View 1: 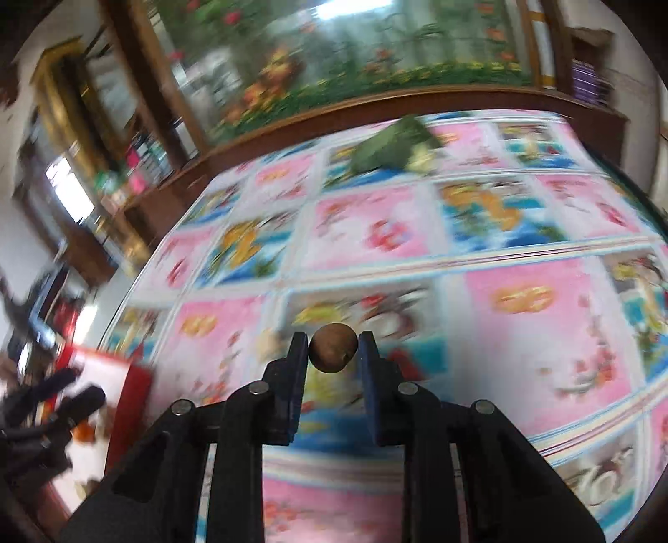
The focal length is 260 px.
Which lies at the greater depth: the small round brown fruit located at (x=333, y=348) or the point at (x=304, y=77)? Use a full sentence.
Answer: Of the pair the small round brown fruit located at (x=333, y=348) and the point at (x=304, y=77), the one farther out is the point at (x=304, y=77).
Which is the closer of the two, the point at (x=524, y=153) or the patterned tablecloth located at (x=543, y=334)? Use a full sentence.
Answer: In the depth comparison of the point at (x=524, y=153) and the patterned tablecloth located at (x=543, y=334), the closer one is the patterned tablecloth located at (x=543, y=334).
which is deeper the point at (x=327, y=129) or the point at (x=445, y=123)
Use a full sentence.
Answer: As for the point at (x=327, y=129) and the point at (x=445, y=123), the farther away is the point at (x=327, y=129).
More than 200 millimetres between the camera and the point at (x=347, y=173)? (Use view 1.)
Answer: Yes
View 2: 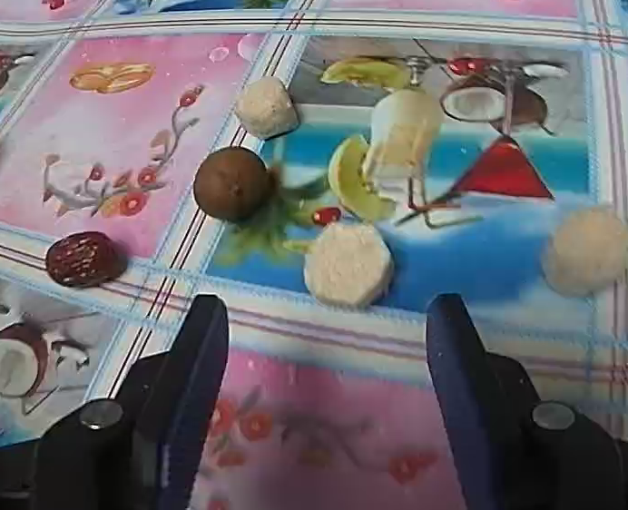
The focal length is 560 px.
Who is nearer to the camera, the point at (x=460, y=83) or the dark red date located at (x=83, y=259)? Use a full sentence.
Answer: In this photo, of the point at (x=460, y=83) and the dark red date located at (x=83, y=259), the one closer to the camera is the dark red date located at (x=83, y=259).
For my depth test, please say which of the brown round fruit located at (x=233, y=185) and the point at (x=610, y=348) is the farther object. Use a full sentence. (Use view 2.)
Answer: Between the brown round fruit located at (x=233, y=185) and the point at (x=610, y=348), the one lying at greater depth is the brown round fruit located at (x=233, y=185).
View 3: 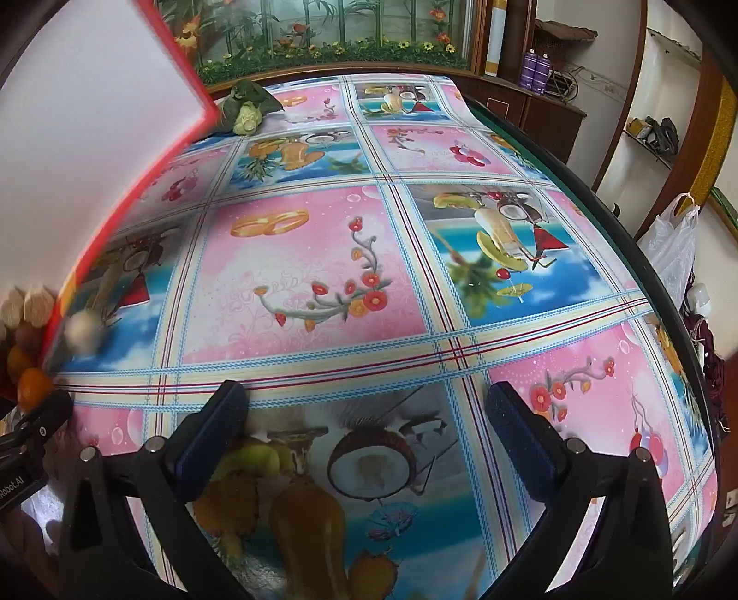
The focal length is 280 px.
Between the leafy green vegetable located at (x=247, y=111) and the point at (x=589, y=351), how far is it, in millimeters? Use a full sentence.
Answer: Between the point at (x=589, y=351) and the leafy green vegetable located at (x=247, y=111), the distance is 400 millimetres.
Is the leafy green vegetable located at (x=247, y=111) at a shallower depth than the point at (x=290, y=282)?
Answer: No
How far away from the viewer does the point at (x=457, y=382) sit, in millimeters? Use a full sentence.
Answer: The point at (x=457, y=382) lies at roughly 116 millimetres from the camera.
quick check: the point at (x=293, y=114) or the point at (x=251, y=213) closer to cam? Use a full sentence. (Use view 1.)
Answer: Looking at the point at (x=293, y=114) and the point at (x=251, y=213), the camera sits closer to the point at (x=251, y=213).
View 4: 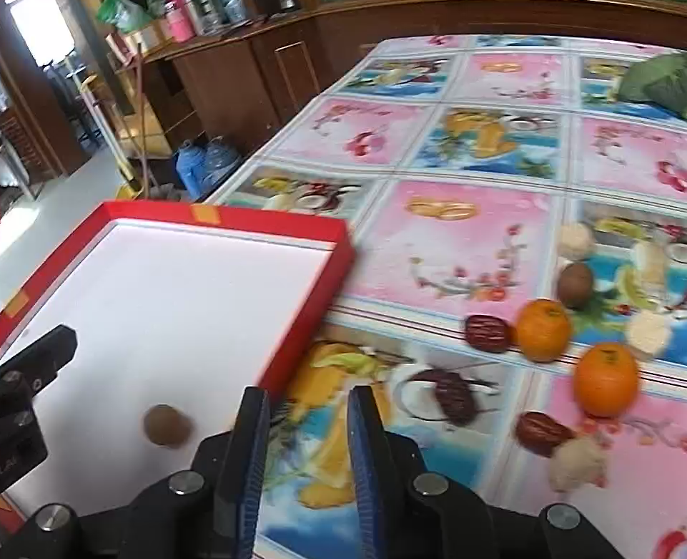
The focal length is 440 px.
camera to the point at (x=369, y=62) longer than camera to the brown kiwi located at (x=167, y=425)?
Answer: Yes
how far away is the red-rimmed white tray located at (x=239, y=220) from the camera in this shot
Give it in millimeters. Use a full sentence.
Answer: The red-rimmed white tray located at (x=239, y=220) is at a depth of 318 millimetres.
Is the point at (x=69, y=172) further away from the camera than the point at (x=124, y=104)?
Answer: Yes
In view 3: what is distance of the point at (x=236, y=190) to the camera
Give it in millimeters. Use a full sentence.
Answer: The range from the camera to the point at (x=236, y=190) is 203 millimetres.
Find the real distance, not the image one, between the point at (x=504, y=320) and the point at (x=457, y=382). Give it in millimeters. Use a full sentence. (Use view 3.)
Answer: The vector from the point at (x=504, y=320) to the point at (x=457, y=382) has a length of 45 millimetres.
